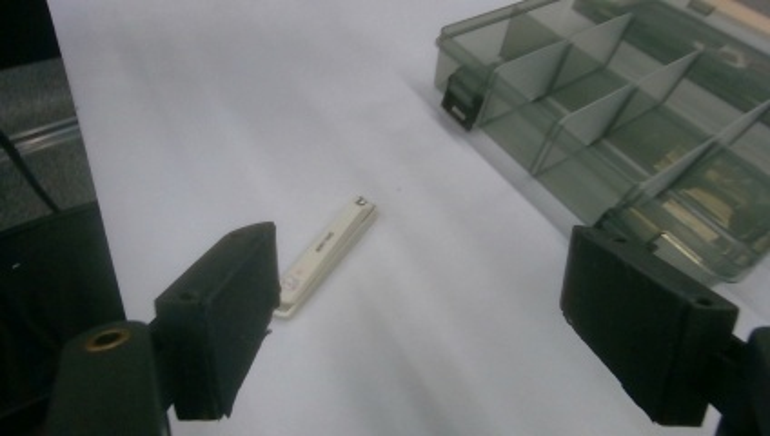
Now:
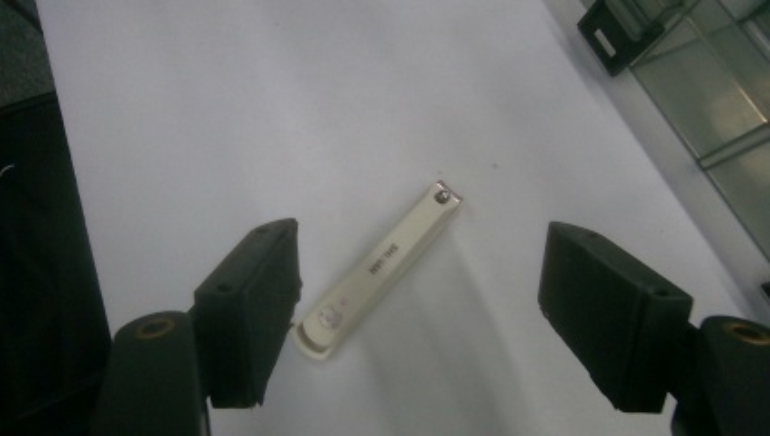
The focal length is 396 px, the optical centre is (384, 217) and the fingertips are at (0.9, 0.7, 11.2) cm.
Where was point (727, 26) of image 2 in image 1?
[526, 102]
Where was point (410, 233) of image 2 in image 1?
[341, 225]
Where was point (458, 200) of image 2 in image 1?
[372, 205]
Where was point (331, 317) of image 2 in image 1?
[291, 282]
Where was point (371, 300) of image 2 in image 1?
[318, 270]
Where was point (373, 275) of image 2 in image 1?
[317, 253]
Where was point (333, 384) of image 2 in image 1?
[296, 336]
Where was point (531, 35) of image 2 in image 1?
[413, 114]
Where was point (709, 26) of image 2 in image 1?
[514, 101]
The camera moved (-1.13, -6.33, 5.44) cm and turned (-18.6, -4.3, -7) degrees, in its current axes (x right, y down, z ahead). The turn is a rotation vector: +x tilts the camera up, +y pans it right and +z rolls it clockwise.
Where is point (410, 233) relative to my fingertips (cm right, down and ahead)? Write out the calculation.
Match in image 1: (341, 225)
Lens distortion: small
With the camera's turn undone = (341, 225) rotated by (18.6, 4.3, 7) degrees = (377, 89)
Parallax in y = 89 - 233 = -144 px
Pixels from centre = 89 - 217 = -128 px
Depth = (focal length × move down - pixels from centre × move ahead) / parallax = (396 × (-6.33) - (-128) × 5.44) / (-144) = (-2506.68 - (-696.32)) / (-144) = -1810.36 / (-144) = 12.6 cm
Right of the camera = (x - centre x) × depth / focal length = (410 - 384) × 12.6 / 396 = 0.8 cm
Down from the camera = (y - centre y) × depth / focal length = (233 - 217) × 12.6 / 396 = 0.5 cm
Offset = (right, down, depth) - fingertips = (0.8, 0.5, 12.6) - (0.9, 0.7, 11.2) = (-0.1, -0.2, 1.4) cm
Between the fingers? maybe
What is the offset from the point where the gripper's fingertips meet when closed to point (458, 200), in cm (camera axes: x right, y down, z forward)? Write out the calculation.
Match in image 1: (372, 205)
Lens distortion: small
With the camera's turn undone = (372, 205) rotated by (18.6, 4.3, 7) degrees = (412, 71)
Parallax in y = 71 - 200 = -129 px
Pixels from centre = 71 - 217 = -146 px
Depth = (focal length × move down - pixels from centre × move ahead) / parallax = (396 × (-6.33) - (-146) × 5.44) / (-129) = (-2506.68 - (-794.24)) / (-129) = -1712.44 / (-129) = 13.3 cm
Right of the camera = (x - centre x) × depth / focal length = (458 - 384) × 13.3 / 396 = 2.5 cm
Down from the camera = (y - centre y) × depth / focal length = (200 - 217) × 13.3 / 396 = -0.6 cm
Offset = (right, down, depth) - fingertips = (2.5, -0.6, 13.3) - (0.9, 0.7, 11.2) = (1.6, -1.3, 2.1) cm
Between the fingers? no
